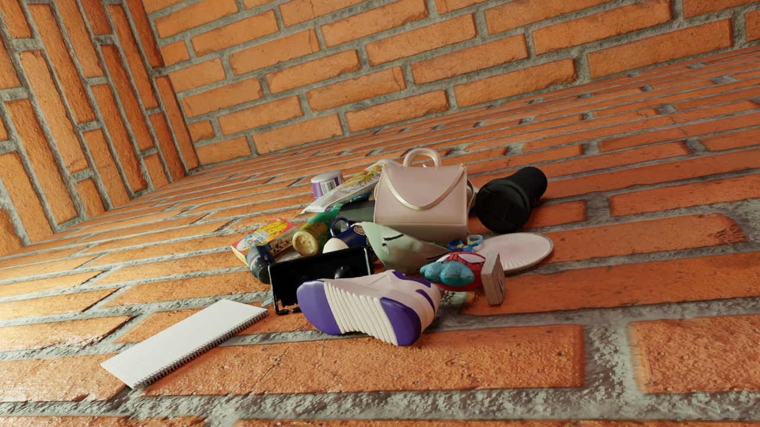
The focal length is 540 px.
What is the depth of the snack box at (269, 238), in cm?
132.6
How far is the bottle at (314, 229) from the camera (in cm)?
128.8
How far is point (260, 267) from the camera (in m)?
1.13
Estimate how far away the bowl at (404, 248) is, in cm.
96.1
